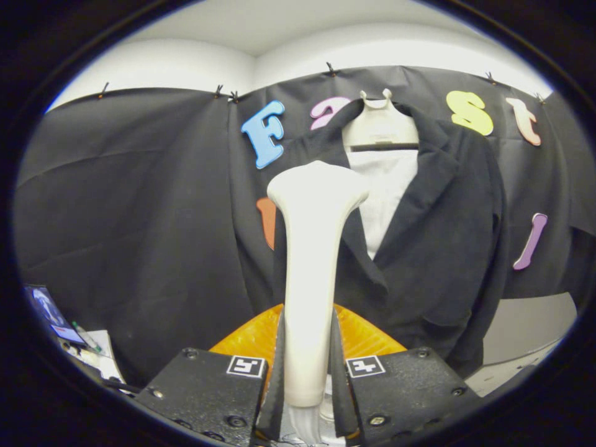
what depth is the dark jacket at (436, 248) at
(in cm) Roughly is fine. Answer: Roughly 24 cm from the viewpoint.
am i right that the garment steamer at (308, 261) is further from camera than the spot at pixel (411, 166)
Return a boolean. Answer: False
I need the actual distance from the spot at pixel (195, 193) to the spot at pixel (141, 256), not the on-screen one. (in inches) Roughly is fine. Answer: Approximately 16 in.
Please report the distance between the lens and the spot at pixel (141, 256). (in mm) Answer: Depth: 620 mm.
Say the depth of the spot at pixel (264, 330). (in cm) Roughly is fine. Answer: Around 10 cm.
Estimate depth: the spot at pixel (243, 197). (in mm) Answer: Maybe 963 mm.
